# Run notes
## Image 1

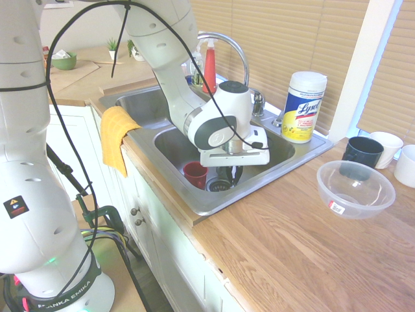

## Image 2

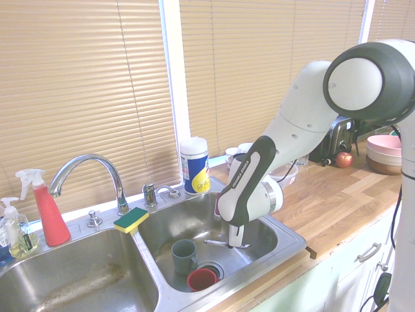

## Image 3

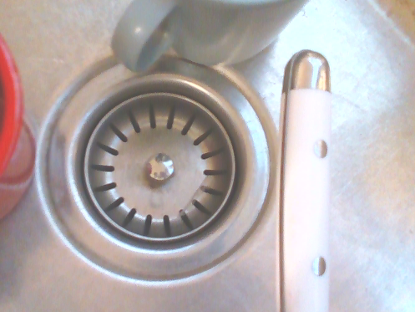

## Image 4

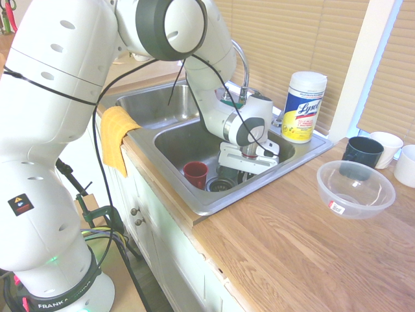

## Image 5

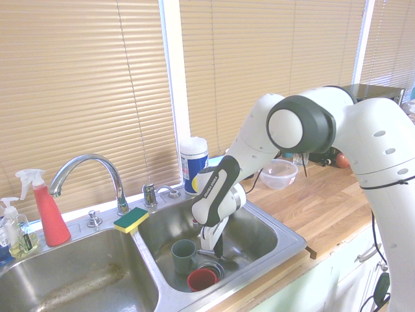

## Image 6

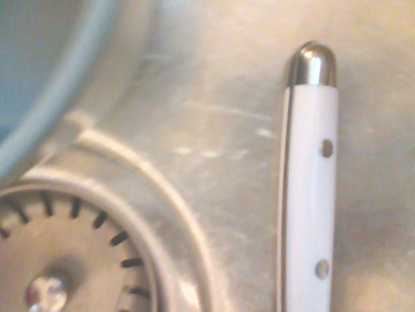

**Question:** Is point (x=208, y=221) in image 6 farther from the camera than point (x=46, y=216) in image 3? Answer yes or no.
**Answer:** No.

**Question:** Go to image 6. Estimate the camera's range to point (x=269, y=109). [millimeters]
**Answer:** Roughly 155 mm.

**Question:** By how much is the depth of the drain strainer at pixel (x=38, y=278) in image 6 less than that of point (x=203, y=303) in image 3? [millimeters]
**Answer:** 65 mm.

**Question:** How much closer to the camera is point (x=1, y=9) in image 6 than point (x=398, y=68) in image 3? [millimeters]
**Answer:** 120 mm.

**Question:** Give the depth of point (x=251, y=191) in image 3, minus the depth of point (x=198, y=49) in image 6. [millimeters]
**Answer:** 107 mm.

